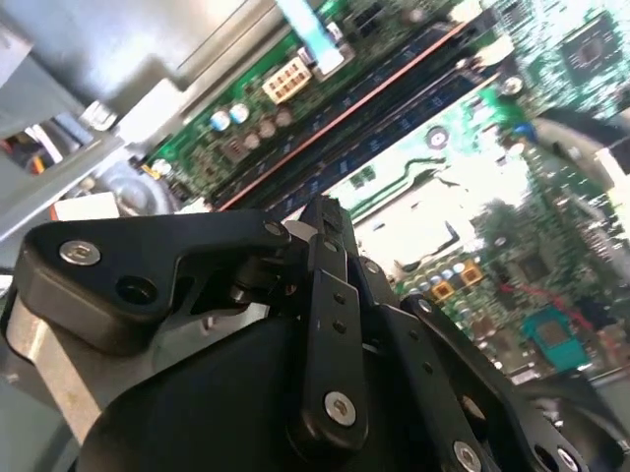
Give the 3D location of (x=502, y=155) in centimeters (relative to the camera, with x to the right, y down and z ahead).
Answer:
(9.5, -4.0, 19.6)

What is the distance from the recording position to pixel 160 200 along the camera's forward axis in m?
0.220

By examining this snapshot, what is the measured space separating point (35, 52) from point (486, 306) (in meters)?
0.286

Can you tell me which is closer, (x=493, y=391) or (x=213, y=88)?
(x=493, y=391)

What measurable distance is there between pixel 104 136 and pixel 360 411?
0.581ft

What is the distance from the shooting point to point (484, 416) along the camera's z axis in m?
0.090

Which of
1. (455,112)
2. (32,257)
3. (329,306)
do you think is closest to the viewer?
(32,257)

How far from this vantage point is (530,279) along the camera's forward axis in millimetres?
238

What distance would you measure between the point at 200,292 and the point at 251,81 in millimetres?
114

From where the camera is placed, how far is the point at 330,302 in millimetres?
88

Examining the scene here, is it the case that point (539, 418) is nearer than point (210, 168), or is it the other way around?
point (539, 418)

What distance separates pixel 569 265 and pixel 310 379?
0.750ft

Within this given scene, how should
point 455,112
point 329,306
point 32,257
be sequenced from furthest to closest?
1. point 455,112
2. point 329,306
3. point 32,257

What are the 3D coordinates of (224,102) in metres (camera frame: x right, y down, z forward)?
(-0.041, -0.062, 0.180)

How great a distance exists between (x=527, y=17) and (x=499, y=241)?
4.51 inches

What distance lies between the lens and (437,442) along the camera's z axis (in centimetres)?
6.4

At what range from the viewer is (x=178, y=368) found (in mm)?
64

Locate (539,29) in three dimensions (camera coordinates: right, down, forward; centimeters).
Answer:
(9.7, -8.9, 16.6)

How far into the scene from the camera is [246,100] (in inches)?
7.00

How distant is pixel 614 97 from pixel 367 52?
11.9cm

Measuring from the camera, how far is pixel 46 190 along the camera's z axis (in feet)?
0.464

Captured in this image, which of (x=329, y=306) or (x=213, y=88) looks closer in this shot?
(x=329, y=306)

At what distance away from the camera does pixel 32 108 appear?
0.161m
